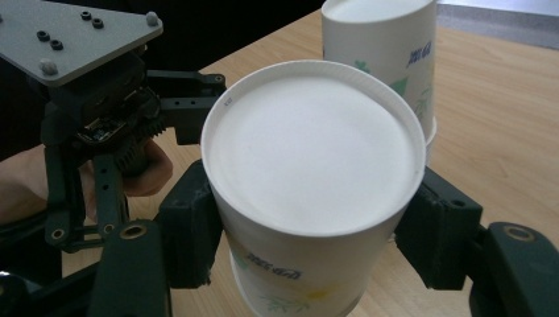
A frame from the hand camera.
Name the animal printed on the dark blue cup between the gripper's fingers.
The cup is white, not dark blue.
I need the actual distance from the single upside-down paper cup at 310,192 to the surface at 475,77, not the on-screen one.
Approximately 38.3 cm.
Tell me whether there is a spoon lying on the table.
No, there is no spoon visible on the table.
Checking: how far is the surface at 398,202 from my camera right now?
Roughly 6.4 cm from the viewpoint.
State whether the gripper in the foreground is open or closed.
The gripper's fingers are apart, with a paper cup between them.
